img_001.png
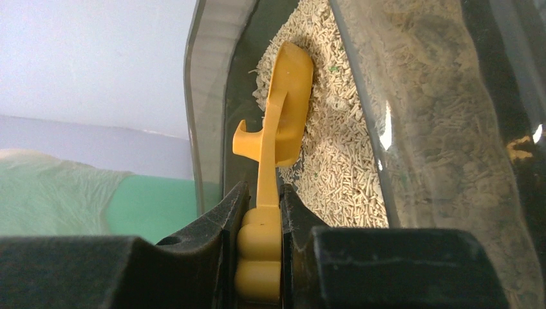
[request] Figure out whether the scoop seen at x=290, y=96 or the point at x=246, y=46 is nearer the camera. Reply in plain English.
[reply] Looks like the scoop seen at x=290, y=96.
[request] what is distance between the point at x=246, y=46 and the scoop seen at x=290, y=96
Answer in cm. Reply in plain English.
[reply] ~13.3 centimetres
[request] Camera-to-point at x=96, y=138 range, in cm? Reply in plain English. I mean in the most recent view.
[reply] It's 80.5 centimetres away.
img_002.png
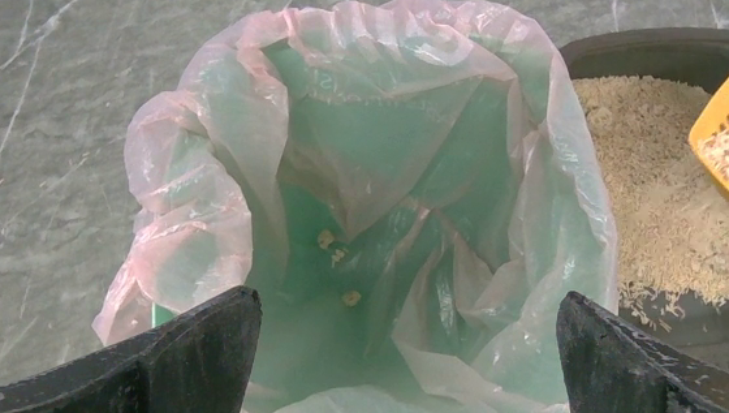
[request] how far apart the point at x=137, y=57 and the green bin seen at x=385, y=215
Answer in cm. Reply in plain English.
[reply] Looks like 35.0 centimetres.
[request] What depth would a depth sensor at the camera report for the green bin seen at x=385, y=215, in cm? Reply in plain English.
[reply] Depth: 43.7 centimetres.
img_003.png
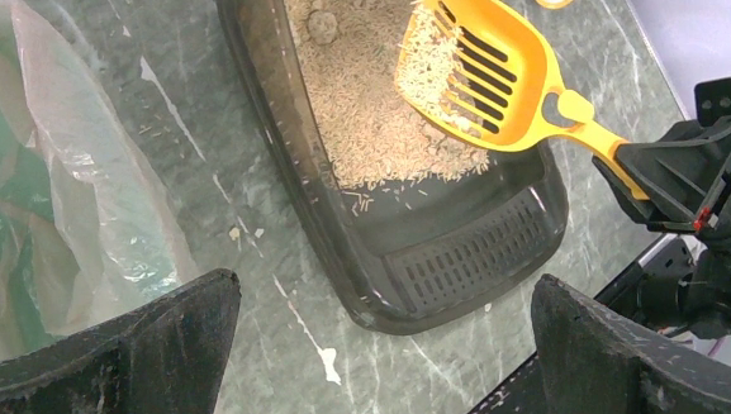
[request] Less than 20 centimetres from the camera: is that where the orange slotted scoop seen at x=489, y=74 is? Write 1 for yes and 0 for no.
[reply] 0
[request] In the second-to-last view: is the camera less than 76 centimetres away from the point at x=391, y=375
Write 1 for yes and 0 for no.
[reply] 1
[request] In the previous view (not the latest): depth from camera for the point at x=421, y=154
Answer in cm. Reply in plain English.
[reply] The depth is 36.9 centimetres.
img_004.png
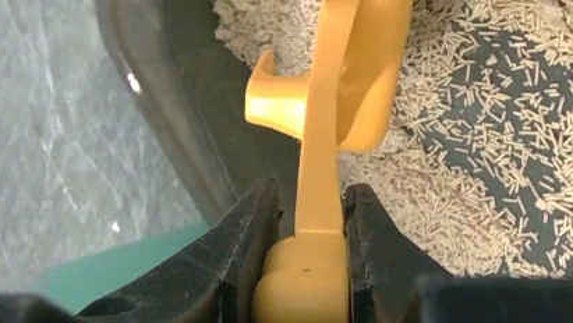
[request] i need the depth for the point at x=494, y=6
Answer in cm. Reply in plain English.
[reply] 26.4 centimetres, roughly.
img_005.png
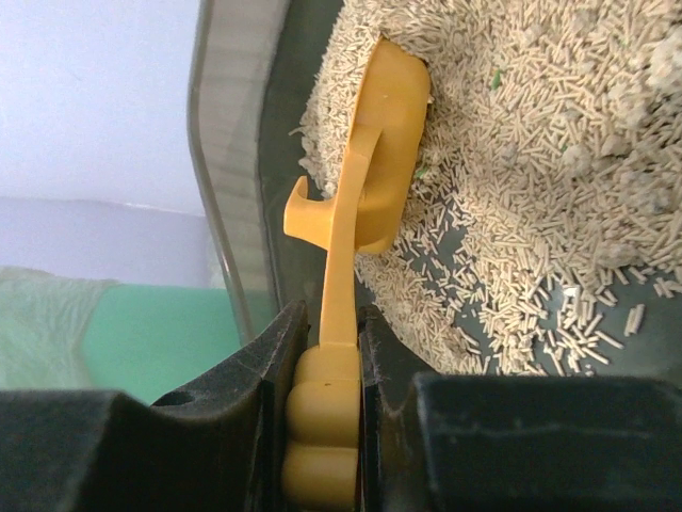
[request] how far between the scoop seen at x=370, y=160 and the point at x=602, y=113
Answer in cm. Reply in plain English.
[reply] I'd say 8.2 centimetres.
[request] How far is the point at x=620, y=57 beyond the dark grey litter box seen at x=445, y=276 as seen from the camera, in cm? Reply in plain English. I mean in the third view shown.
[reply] It's 23.9 centimetres farther away.
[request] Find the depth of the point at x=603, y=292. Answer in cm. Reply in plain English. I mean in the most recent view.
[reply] Around 14.9 centimetres.
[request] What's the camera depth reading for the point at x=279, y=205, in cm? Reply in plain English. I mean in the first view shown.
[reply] I'd say 11.8 centimetres.
